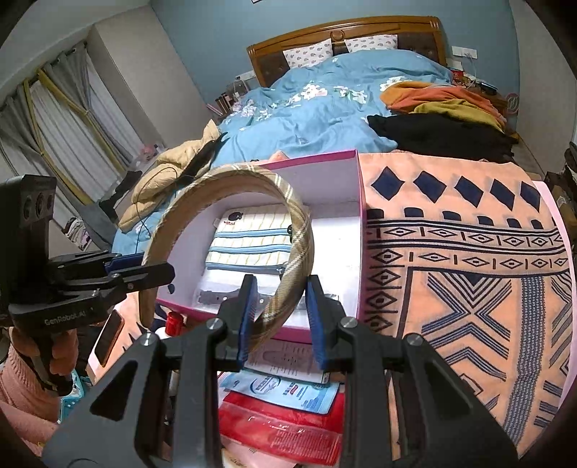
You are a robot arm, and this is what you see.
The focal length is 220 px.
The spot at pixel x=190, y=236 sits 0.372 m from the camera.
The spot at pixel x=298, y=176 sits 0.348 m from the camera.
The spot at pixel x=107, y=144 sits 1.785 m from the camera.
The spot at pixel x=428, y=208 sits 0.299 m from the camera.
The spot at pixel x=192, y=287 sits 0.366 m from the camera.
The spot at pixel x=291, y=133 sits 0.790 m from the camera.
